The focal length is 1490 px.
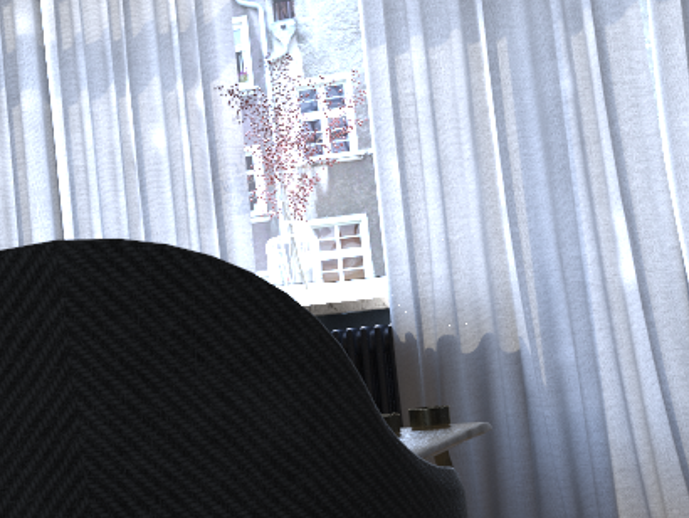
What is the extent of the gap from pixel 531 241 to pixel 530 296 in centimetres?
17

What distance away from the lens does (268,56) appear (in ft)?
15.6

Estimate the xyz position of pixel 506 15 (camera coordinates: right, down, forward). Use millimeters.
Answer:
(496, -744, 4586)

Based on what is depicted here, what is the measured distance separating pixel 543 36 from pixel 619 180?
496mm

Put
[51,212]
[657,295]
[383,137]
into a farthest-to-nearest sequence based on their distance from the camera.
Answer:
[51,212], [383,137], [657,295]

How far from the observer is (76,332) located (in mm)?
1182

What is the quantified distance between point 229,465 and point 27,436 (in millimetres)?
165

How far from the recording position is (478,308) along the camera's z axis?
4600mm

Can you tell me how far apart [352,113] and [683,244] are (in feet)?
4.21

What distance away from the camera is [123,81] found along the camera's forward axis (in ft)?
16.1

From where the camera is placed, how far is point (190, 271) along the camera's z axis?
120 centimetres

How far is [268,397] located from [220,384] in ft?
0.14

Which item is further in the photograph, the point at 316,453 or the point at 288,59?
the point at 288,59

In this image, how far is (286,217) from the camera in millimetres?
5193

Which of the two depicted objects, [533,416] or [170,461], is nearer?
[170,461]

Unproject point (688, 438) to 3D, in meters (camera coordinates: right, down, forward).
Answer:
(1.00, 0.52, 4.35)

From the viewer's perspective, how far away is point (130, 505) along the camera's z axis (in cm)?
120

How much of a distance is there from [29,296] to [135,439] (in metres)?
0.14

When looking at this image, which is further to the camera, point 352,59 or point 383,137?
point 352,59

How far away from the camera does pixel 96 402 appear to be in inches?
47.0

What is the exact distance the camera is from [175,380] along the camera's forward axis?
1202mm

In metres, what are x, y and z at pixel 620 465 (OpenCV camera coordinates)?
(0.82, 0.61, 4.44)

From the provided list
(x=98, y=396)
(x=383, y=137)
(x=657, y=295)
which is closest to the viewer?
(x=98, y=396)
